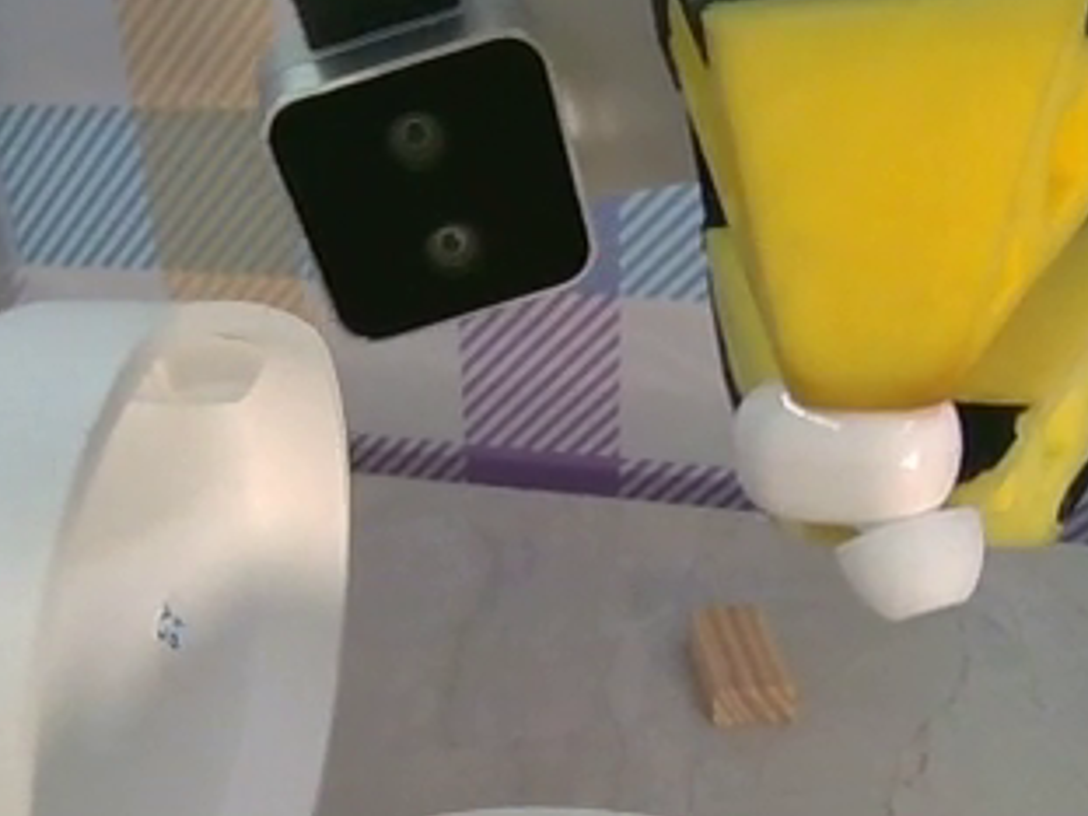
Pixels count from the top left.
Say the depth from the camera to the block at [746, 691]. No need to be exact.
Somewhere near 496 mm.
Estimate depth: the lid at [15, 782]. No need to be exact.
Somewhere near 47 mm.
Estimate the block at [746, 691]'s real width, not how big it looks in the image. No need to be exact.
Somewhere near 33 mm.
